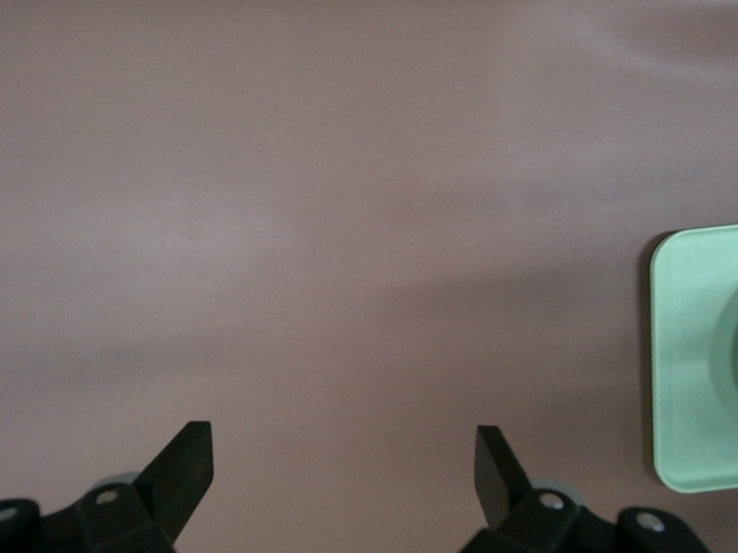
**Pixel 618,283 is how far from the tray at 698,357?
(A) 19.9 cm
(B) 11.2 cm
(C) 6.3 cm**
(B) 11.2 cm

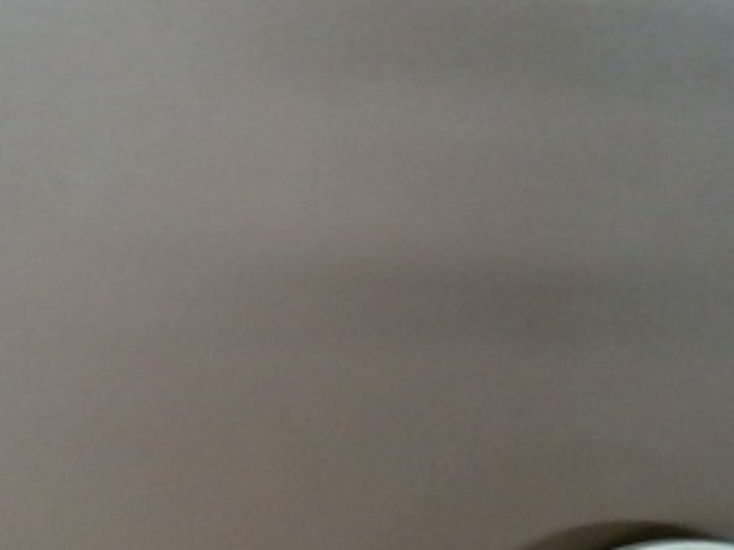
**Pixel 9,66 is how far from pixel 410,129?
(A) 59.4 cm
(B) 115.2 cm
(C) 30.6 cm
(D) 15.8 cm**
(D) 15.8 cm

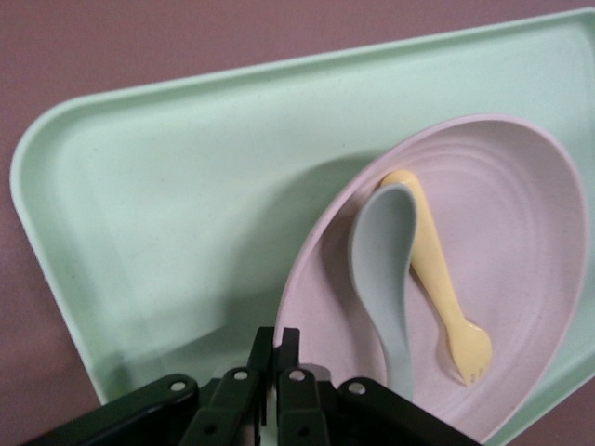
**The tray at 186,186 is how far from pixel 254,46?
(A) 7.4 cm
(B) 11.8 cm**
(A) 7.4 cm

